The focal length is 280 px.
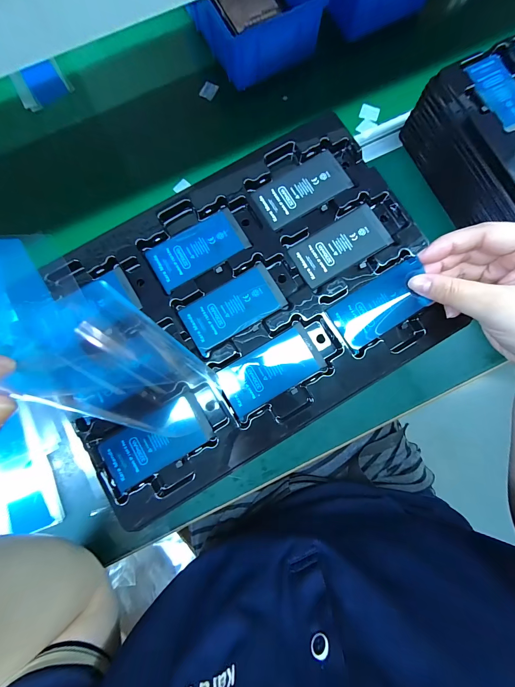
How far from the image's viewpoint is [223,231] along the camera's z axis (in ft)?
0.809

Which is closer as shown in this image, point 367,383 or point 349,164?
point 367,383

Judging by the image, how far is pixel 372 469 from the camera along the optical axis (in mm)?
367

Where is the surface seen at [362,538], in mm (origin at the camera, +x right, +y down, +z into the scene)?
(87, 161, 228)

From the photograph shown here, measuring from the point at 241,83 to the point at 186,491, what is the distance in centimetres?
47.9

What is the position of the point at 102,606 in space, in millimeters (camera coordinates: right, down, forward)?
(-141, 240, 251)

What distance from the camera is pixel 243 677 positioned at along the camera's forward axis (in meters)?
0.174

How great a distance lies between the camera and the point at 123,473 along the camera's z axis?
22.0 cm

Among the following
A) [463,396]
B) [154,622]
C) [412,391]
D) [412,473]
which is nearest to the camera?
[154,622]

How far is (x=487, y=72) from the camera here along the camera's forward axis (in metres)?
0.291

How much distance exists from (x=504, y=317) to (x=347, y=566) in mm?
206

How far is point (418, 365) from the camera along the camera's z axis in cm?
32.5

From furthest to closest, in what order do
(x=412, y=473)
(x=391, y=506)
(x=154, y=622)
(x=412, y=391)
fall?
(x=412, y=473) → (x=412, y=391) → (x=391, y=506) → (x=154, y=622)

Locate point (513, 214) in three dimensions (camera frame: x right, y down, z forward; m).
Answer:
(0.258, -0.130, 0.278)

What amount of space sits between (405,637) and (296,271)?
0.827 feet

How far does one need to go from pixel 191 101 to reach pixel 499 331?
514 millimetres

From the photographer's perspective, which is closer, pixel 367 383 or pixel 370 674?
pixel 370 674

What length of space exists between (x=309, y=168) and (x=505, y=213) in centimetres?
21.3

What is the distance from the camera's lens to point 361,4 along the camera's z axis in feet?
1.151

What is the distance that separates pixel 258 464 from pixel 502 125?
0.437 metres

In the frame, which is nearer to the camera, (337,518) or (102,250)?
(102,250)

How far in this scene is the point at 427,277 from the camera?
209 mm

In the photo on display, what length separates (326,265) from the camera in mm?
241
